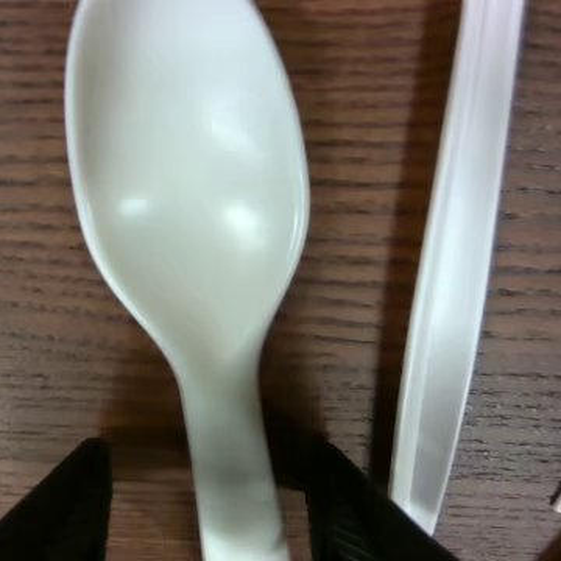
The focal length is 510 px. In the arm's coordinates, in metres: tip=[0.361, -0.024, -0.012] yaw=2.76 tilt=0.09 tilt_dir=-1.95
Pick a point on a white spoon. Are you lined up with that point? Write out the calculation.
White spoon: at (189, 172)
Spot straight below the gripper: (206, 464)
Gap right in the picture ~ -0.001 m
Gap up in the picture ~ 0.054 m
Picture right, in the arm's axes = (cos(yaw), sin(yaw)) = (cos(2.76), sin(2.76)) = (-0.928, 0.372)
Picture up, in the arm's axes = (-sin(yaw), cos(yaw)) = (-0.372, -0.928)
Move = gap right * picture right + gap up * picture up = -0.001 * (-0.928, 0.372) + 0.054 * (-0.372, -0.928) = (-0.019, -0.050) m
Goal = tip + move = (0.361, -0.024) + (-0.019, -0.050) = (0.342, -0.074) m
Distance to move = sqrt((-0.019)**2 + (-0.050)**2) = 0.053 m
Lined up (within 0.02 m)? 0.053 >= 0.02, so no
